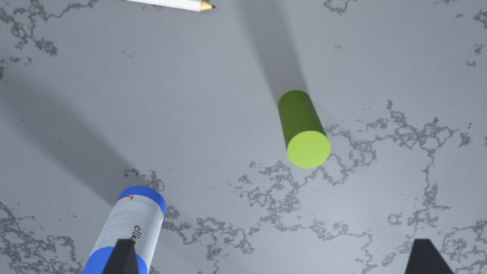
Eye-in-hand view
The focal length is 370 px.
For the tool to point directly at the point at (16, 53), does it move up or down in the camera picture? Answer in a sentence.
The gripper, to aim squarely at the point at (16, 53), must move in the image up.
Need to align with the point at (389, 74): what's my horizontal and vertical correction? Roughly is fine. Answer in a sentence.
For the TCP to aim directly at the point at (389, 74), the required in-plane correction is 112mm right and 4mm up.
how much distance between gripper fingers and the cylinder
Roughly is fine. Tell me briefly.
The cylinder is located 130mm from the end effector's fingertips.
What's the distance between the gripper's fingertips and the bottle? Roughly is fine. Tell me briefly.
Distance from the fingertips to the bottle: 212mm.
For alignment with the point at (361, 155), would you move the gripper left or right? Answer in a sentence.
Relative to the end effector, the point at (361, 155) falls on the right.
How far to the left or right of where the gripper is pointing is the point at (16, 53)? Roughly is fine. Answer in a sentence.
With respect to the gripper tips, the lateral displacement of the point at (16, 53) is 192mm left.
